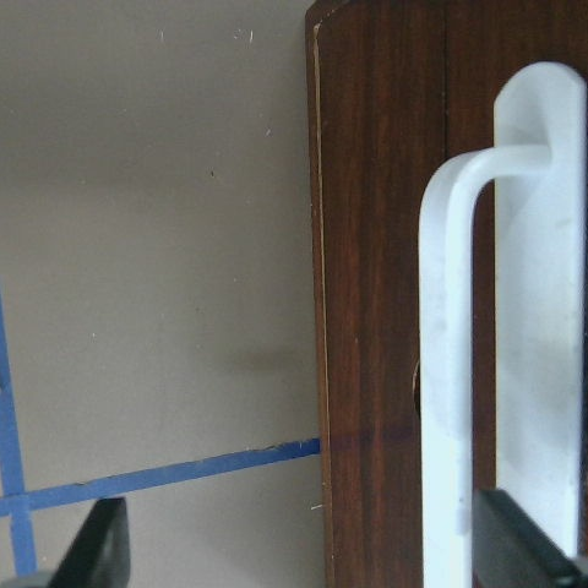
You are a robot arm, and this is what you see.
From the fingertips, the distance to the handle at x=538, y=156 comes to 11.2 cm.
